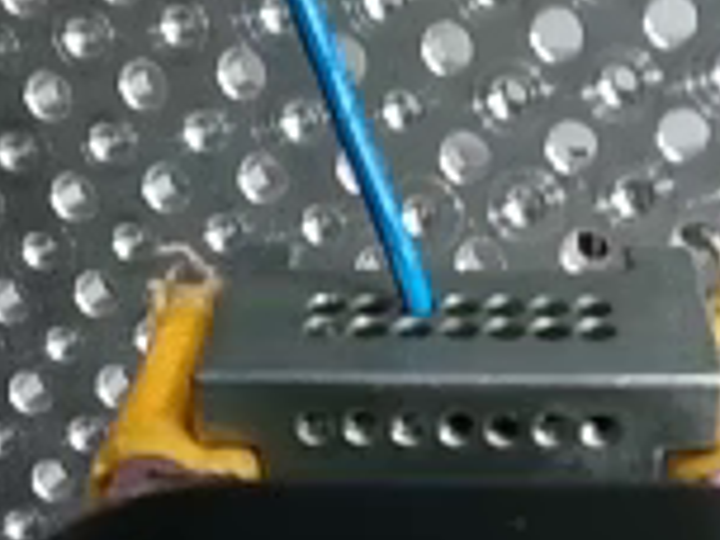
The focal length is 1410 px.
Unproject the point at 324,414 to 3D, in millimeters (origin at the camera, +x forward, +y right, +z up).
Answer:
(115, -3, -12)

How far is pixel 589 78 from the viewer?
245 millimetres

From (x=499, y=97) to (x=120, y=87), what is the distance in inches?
2.87

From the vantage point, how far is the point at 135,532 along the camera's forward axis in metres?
0.09

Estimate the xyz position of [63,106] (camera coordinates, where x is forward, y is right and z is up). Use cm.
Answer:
(27.7, -5.7, 3.1)

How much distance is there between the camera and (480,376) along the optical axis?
112 millimetres

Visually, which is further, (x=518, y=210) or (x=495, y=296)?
(x=518, y=210)

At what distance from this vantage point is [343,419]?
4.54 inches

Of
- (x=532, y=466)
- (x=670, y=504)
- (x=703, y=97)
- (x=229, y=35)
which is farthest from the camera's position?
(x=229, y=35)

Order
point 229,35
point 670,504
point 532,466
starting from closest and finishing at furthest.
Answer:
point 670,504, point 532,466, point 229,35

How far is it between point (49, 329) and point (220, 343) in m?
0.18

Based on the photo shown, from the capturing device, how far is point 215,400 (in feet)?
0.38

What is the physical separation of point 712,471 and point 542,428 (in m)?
0.01

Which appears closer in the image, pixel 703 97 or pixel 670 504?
pixel 670 504

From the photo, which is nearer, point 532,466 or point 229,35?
point 532,466

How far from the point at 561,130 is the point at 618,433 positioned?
0.14 metres

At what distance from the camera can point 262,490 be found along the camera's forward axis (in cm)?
8.8

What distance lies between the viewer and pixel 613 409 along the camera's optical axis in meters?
0.11

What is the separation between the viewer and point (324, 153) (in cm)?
26.4

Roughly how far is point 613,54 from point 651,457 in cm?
14.1

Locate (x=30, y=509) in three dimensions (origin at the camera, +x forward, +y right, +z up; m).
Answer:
(0.308, -0.070, -0.051)

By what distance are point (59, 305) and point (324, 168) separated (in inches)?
2.55

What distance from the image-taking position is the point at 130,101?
27.2 cm
